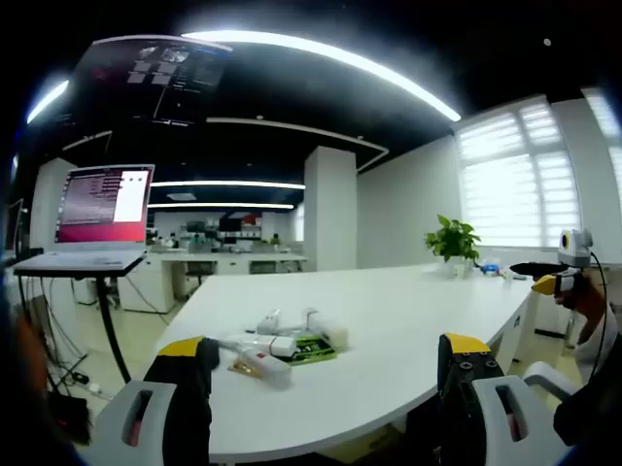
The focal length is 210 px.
Is it the case that point column 201, row 298 is closer to the camera than point column 163, row 273?
[A] No
[B] Yes
-> B
Let me know the depth of point column 170, row 292.
[A] 1.15 meters
[B] 2.45 meters
[C] 0.54 meters
-> B
Is point column 346, row 238 more remote from the camera than point column 332, row 345?
[A] No
[B] Yes
-> B
Relative to the camera, is point column 309, row 165 nearer than point column 294, row 404?
[A] Yes
[B] No
-> B
Work out how far point column 332, row 345 is from point column 346, row 238.
[A] 1.86 meters
[B] 3.08 meters
[C] 5.11 meters
-> B
